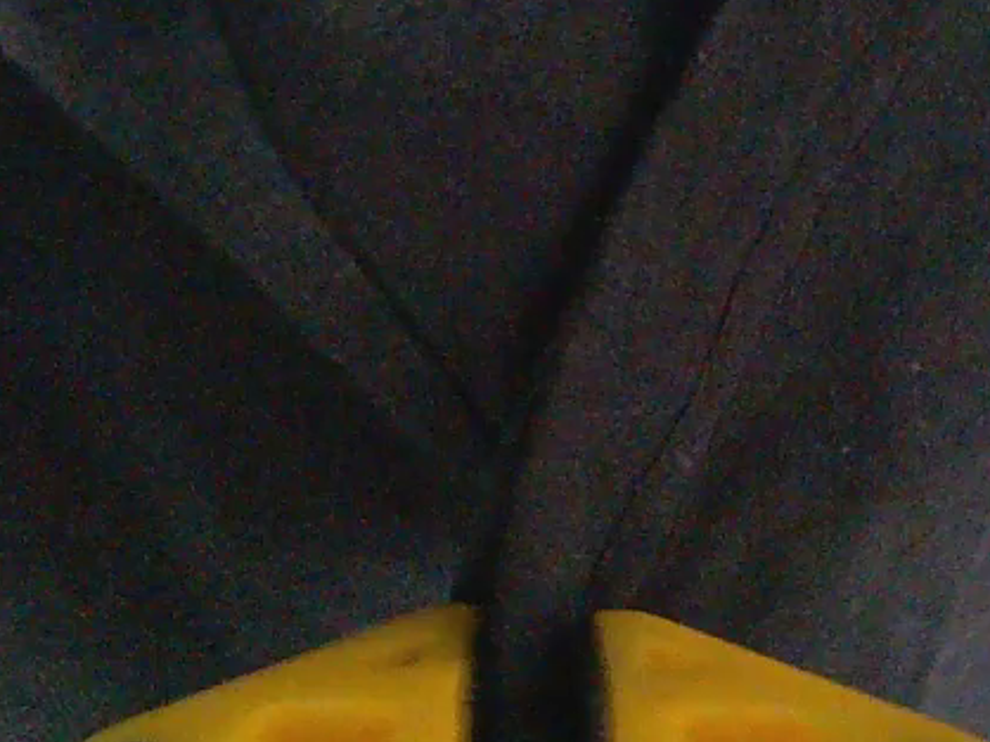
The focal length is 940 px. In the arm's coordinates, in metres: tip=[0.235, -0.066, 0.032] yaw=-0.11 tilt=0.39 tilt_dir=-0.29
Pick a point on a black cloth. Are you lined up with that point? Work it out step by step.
Black cloth: pixel (785, 212)
Where the gripper would land: (539, 654)
Error right in the picture ≈ 0.035 m
Error up in the picture ≈ 0.035 m
Picture right, in the arm's axes = (cos(yaw), sin(yaw)) = (cos(-0.11), sin(-0.11)) = (0.994, -0.110)
Picture up, in the arm's axes = (-sin(yaw), cos(yaw)) = (0.110, 0.994)
Move = error right × picture right + error up × picture up = 0.035 × (0.994, -0.110) + 0.035 × (0.110, 0.994) = (0.039, 0.031) m
Goal = tip + move = (0.235, -0.066) + (0.039, 0.031) = (0.274, -0.035) m
Distance to move = √(0.039² + 0.031²) = 0.050 m
Lined up (within 0.02 m)? 0.050 ≥ 0.02, so no
